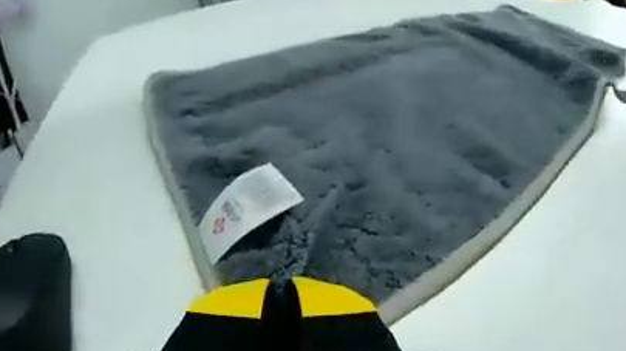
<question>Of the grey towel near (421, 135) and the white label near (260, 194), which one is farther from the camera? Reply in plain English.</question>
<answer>The grey towel lies farther out.</answer>
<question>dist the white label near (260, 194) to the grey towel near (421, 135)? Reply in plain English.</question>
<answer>It's about 10.9 centimeters.</answer>
